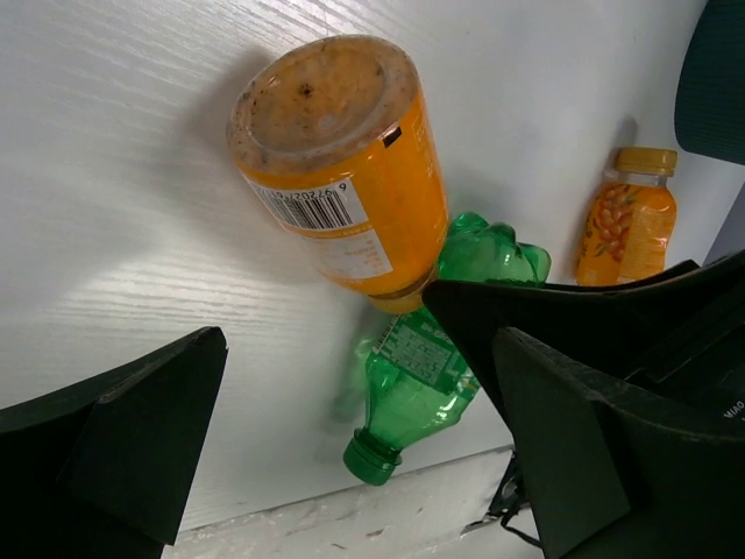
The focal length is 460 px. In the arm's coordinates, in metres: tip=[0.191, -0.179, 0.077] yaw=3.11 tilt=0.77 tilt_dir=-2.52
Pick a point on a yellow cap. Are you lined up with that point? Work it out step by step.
Yellow cap: pixel (632, 160)
Going straight down, the gripper lands at: (261, 266)
Gap right in the picture: about 0.302 m
Gap up in the picture: about 0.015 m
Picture right, in the arm's axes = (cos(yaw), sin(yaw)) = (cos(3.11), sin(3.11)) = (-1.000, 0.032)
Picture up, in the arm's axes = (-sin(yaw), cos(yaw)) = (-0.032, -1.000)
Move = gap right * picture right + gap up * picture up = 0.302 * (-1.000, 0.032) + 0.015 * (-0.032, -1.000) = (-0.302, -0.005) m
Target = tip + move = (0.191, -0.179) + (-0.302, -0.005) = (-0.111, -0.184) m
Length of the move = sqrt((-0.302)^2 + (-0.005)^2) = 0.302 m
Lined up (within 0.02 m)? 0.302 >= 0.02, so no
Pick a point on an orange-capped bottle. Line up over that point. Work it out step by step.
Orange-capped bottle: pixel (632, 214)
Going straight down, the gripper lands at: (261, 266)
Gap right in the picture: about 0.281 m
Gap up in the picture: about -0.021 m, after correcting for the viewing angle (in raw pixels, the point is above the landing spot)
Picture right, in the arm's axes = (cos(yaw), sin(yaw)) = (cos(3.11), sin(3.11)) = (-1.000, 0.032)
Picture up, in the arm's axes = (-sin(yaw), cos(yaw)) = (-0.032, -1.000)
Move = gap right * picture right + gap up * picture up = 0.281 * (-1.000, 0.032) + (-0.021) * (-0.032, -1.000) = (-0.280, 0.030) m
Target = tip + move = (0.191, -0.179) + (-0.280, 0.030) = (-0.089, -0.149) m
Length of the move = sqrt((-0.280)^2 + 0.030^2) = 0.282 m
Lined up before moving (within 0.02 m)? 0.282 >= 0.02, so no
